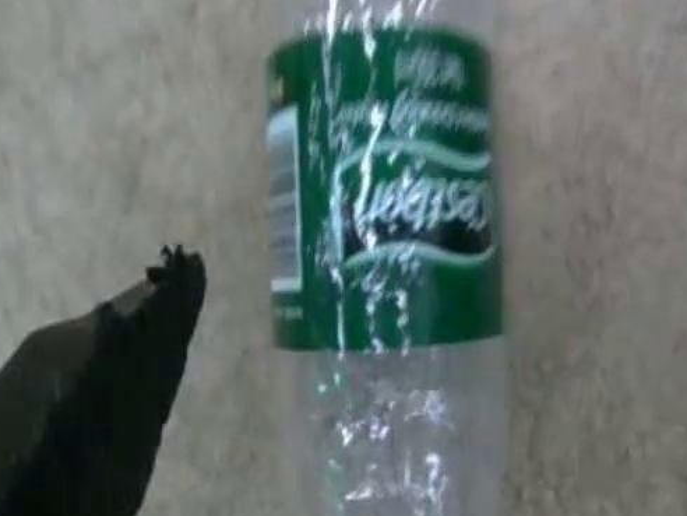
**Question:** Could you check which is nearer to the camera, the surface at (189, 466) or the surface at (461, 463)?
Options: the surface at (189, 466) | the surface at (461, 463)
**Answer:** the surface at (461, 463)

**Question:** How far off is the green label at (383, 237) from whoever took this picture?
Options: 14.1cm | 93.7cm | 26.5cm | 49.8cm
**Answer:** 14.1cm

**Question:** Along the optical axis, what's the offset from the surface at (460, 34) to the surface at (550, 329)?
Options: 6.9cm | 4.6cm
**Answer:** 4.6cm

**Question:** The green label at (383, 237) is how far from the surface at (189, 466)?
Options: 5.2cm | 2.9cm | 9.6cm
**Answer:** 9.6cm

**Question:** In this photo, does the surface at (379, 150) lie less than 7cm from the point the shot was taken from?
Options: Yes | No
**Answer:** No

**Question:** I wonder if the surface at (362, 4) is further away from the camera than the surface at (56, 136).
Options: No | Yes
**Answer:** No

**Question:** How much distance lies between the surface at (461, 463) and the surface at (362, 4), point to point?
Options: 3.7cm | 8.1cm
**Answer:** 8.1cm

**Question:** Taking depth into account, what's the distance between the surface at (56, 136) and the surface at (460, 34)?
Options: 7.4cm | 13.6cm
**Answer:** 13.6cm

